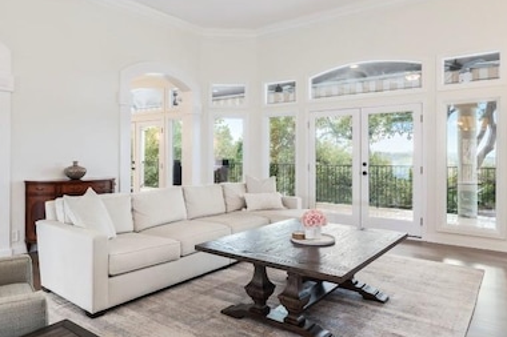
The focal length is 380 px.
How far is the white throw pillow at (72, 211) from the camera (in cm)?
333.6
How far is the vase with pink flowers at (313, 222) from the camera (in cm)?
322.1
